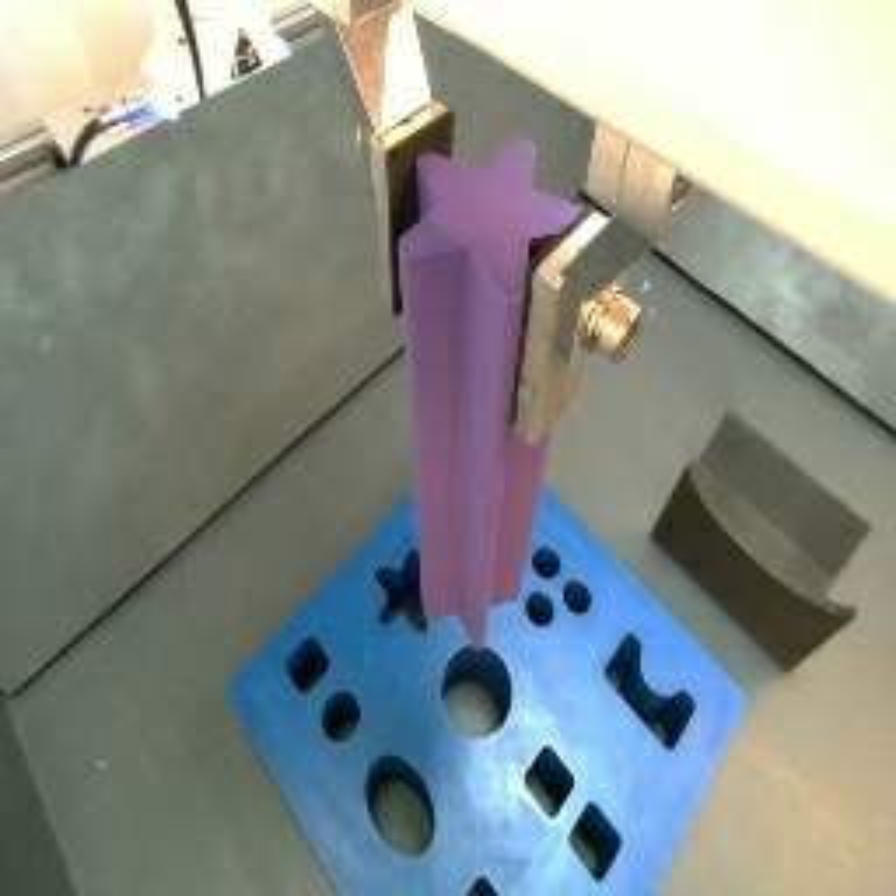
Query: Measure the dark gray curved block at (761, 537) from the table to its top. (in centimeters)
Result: It stands 6.2 cm high.
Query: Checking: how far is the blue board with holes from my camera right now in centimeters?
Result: 31.4 cm from the camera.
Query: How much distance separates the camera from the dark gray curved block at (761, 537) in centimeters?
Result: Looks like 43.3 cm.
